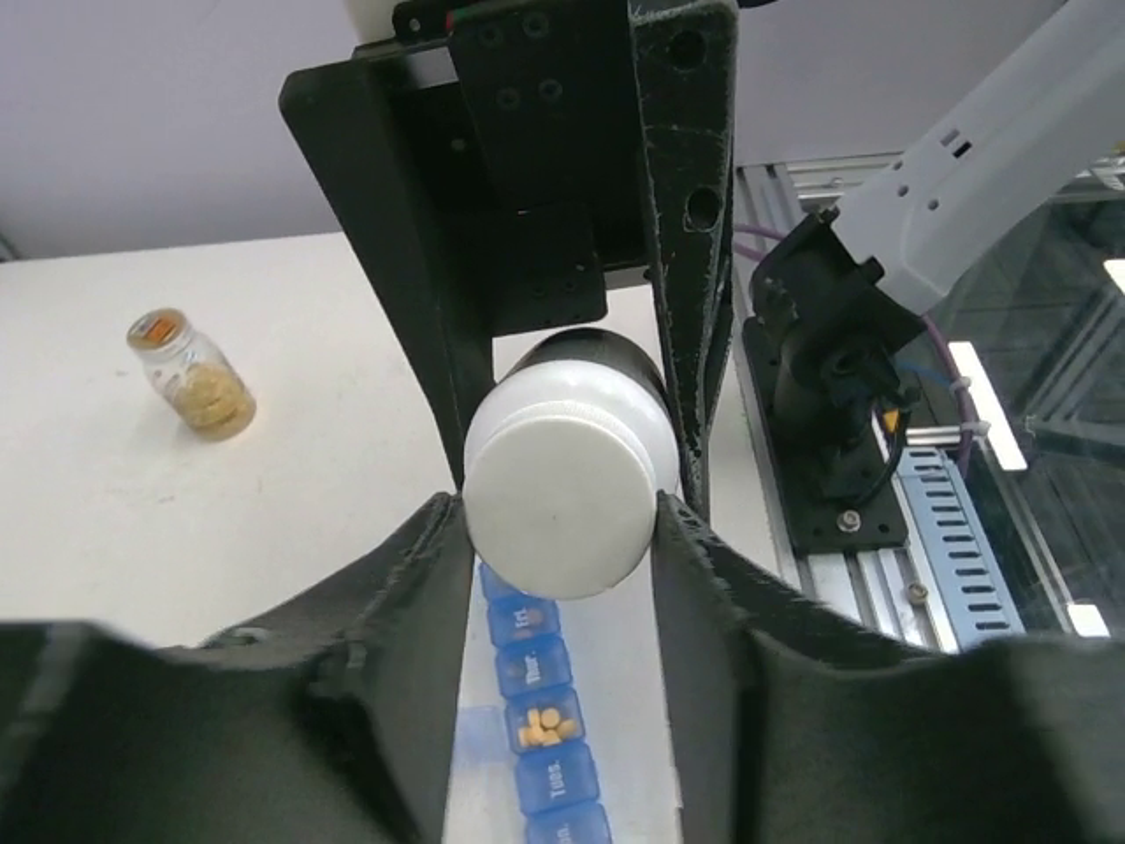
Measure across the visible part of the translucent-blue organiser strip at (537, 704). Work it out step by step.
Actual size ≈ 3.7 cm
Edges: (506, 710), (575, 698)
Size in the image = √((575 - 506)² + (710 - 698)²) = 70 px
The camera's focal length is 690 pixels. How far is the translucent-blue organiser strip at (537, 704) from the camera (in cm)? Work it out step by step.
Distance = focal length × actual size / size in the image = 690 × 3.7 / 70 = 36.5 cm
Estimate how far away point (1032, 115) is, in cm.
29.6
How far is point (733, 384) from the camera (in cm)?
50.0
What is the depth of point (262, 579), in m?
0.441
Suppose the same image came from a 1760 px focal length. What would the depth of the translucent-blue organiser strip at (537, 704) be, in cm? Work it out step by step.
Distance = focal length × actual size / size in the image = 1760 × 3.7 / 70 = 93.0 cm
